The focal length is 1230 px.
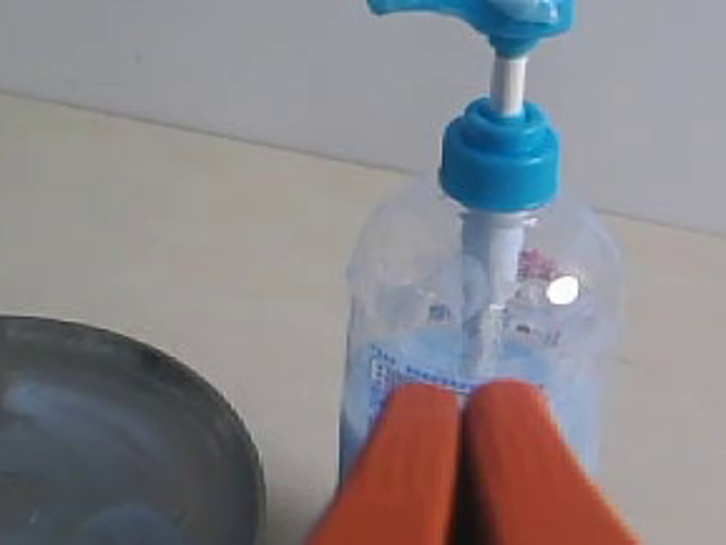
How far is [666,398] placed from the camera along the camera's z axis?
606mm

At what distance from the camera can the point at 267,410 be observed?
0.589 meters

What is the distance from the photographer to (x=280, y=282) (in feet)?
2.210

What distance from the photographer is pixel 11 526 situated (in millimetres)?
525

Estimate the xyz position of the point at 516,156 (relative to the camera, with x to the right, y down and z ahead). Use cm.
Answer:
(4.5, -3.3, 35.7)

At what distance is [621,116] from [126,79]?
0.318 meters

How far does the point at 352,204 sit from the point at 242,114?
0.104 meters

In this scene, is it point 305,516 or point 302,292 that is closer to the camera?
point 305,516

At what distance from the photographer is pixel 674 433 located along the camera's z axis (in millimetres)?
584

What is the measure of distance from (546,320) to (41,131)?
51.2cm

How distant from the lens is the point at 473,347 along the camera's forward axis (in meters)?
0.365

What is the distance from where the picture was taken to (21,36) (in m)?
0.805

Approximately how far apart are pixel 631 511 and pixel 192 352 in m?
0.224

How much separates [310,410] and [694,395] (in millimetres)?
188

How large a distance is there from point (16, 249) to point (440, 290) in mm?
385

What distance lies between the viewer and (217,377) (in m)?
0.608

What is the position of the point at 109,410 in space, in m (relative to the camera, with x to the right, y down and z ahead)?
(-0.114, 0.061, 0.580)

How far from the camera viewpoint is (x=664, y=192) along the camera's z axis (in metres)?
0.724

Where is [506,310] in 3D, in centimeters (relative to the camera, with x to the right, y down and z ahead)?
(4.2, 1.1, 36.3)
